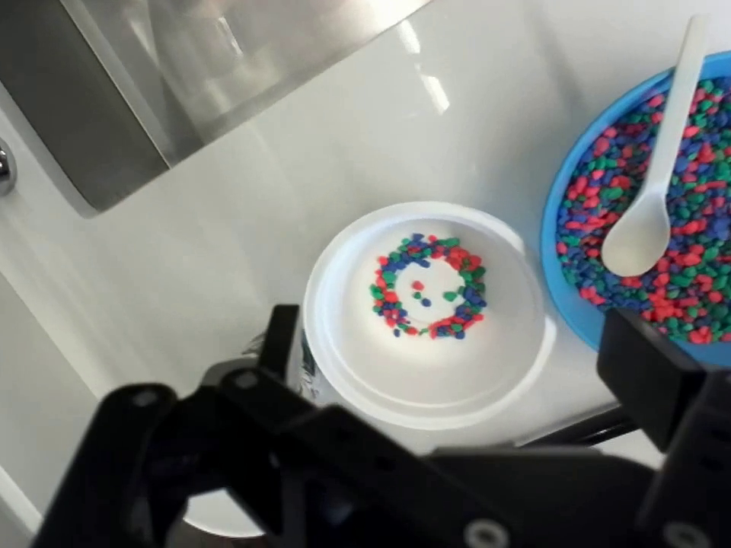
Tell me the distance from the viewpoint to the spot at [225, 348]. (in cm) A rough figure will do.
45 centimeters.

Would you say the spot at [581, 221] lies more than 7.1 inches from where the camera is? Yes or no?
Yes.

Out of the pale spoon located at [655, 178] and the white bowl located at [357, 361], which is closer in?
The pale spoon.

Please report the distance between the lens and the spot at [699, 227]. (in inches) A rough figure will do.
13 inches.

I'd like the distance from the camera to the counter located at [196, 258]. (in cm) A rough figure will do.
42 centimeters.

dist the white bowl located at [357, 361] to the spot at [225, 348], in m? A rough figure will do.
0.12 meters.

